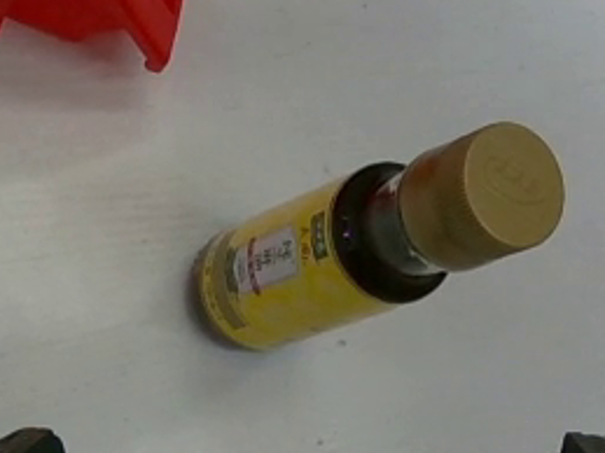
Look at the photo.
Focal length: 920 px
- pixel of the slim yellow-labelled bottle: (358, 237)
